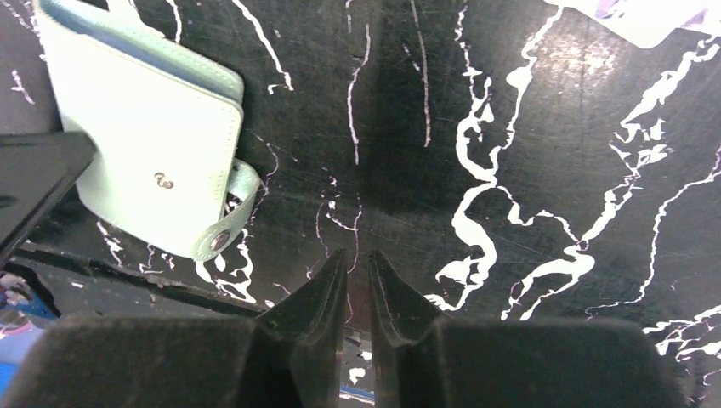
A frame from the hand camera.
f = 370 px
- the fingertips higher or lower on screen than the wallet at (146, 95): Lower.
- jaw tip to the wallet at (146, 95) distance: 9.8 centimeters.
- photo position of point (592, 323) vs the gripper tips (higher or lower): Lower.
